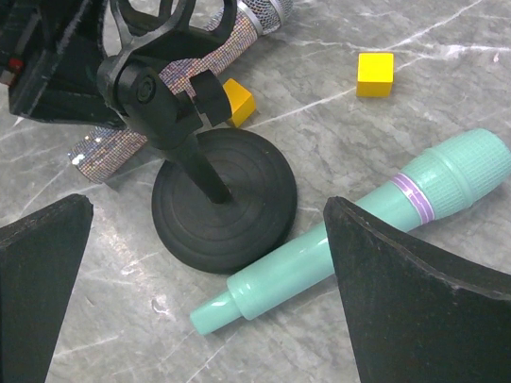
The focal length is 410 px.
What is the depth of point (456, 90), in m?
0.314
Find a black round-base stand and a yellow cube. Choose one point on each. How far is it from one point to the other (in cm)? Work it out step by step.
Black round-base stand: pixel (216, 236), depth ≈ 30.2 cm
Yellow cube: pixel (375, 62), depth ≈ 31.0 cm
Difference across the image ≈ 17.7 cm
Depth difference = 31.0 - 30.2 = 0.8 cm
Straight-line distance = sqrt(difference across the image^2 + depth difference^2) = sqrt(17.7^2 + 0.8^2) = 17.7 cm
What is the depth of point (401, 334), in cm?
8.7
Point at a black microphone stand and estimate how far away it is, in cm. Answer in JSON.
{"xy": [225, 185], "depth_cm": 29.8}
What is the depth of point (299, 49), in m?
0.358
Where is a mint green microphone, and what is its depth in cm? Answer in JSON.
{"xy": [452, 174], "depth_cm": 25.4}
